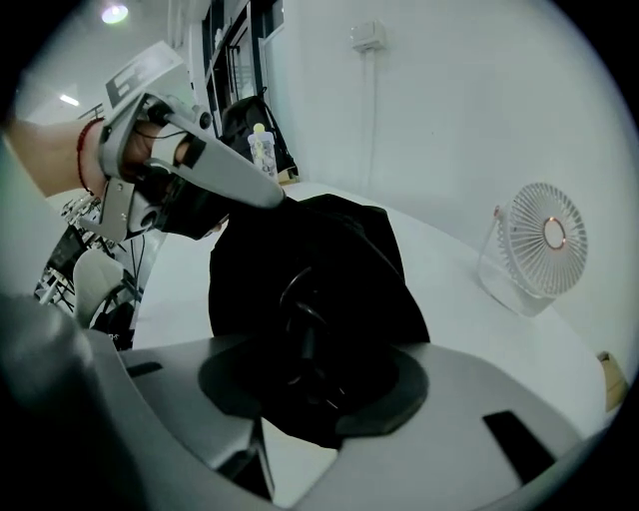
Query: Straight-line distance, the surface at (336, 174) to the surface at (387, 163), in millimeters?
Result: 213 mm
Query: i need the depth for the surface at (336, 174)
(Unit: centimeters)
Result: 55 cm
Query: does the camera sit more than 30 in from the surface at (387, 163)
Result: nope
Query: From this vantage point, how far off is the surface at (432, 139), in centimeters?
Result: 27 cm
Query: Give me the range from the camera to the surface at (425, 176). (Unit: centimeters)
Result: 33 cm
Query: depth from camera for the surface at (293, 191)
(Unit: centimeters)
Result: 55 cm
